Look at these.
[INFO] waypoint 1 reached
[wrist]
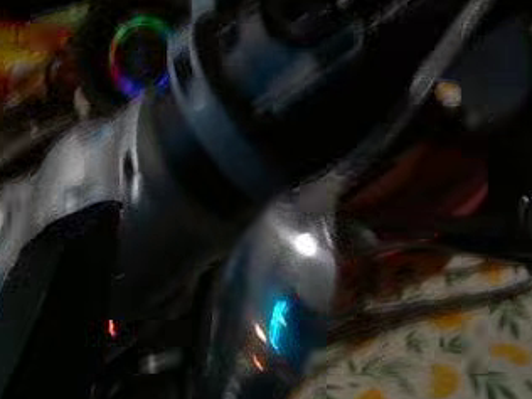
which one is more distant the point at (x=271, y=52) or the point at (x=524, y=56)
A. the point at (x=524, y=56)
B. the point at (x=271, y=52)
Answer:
A
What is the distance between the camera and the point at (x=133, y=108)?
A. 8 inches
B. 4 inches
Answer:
A
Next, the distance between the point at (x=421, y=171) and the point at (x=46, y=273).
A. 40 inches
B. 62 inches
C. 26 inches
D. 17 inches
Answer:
D
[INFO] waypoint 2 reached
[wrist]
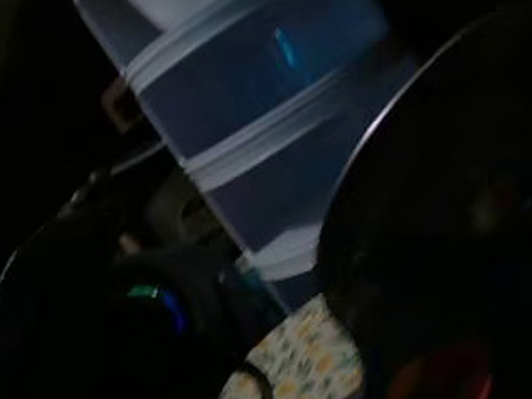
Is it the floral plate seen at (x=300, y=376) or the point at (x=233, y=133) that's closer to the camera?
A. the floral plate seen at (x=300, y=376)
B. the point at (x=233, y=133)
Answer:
A
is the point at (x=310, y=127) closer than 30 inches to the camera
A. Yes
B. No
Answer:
A
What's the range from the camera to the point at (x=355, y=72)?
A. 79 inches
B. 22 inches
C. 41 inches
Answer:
B
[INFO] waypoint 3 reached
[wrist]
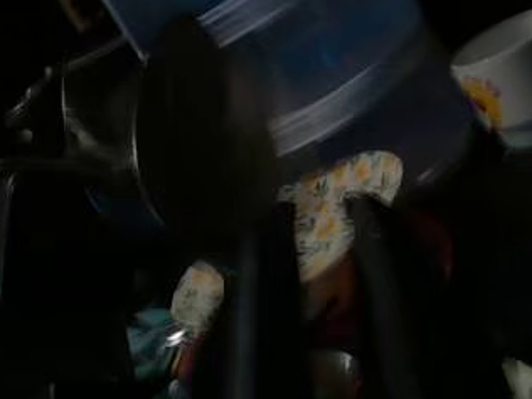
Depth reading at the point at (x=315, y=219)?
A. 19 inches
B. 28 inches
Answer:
A
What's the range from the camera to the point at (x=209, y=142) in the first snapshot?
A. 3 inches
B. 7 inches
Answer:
B
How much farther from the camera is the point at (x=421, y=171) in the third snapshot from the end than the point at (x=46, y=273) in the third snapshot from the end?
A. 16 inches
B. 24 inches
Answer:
A
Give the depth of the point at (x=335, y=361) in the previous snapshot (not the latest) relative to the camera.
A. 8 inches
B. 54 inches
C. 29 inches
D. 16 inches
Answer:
D
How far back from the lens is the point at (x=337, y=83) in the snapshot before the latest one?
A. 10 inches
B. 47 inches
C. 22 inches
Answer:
C
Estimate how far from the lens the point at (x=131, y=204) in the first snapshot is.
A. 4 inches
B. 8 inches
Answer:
B
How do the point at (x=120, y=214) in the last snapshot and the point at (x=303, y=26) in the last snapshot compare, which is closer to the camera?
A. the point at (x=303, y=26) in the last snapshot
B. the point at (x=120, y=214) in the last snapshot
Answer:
B
